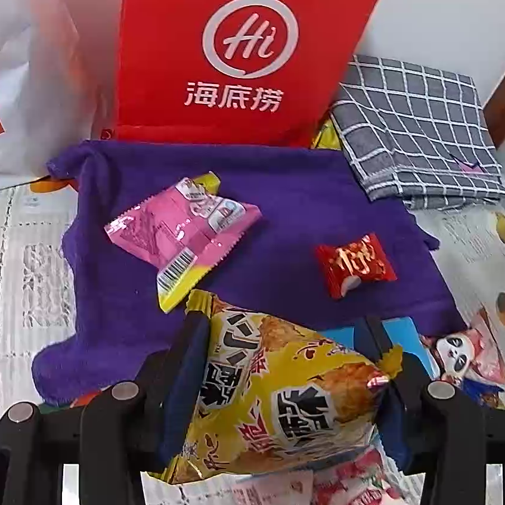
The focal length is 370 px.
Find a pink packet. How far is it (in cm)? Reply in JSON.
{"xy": [183, 231], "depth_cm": 25.3}
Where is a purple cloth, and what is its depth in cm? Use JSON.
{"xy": [309, 198], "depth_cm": 39.8}
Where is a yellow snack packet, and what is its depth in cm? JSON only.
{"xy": [286, 397], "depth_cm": 8.3}
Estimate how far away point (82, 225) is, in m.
0.260
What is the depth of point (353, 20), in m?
0.301
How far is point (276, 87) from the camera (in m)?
0.340
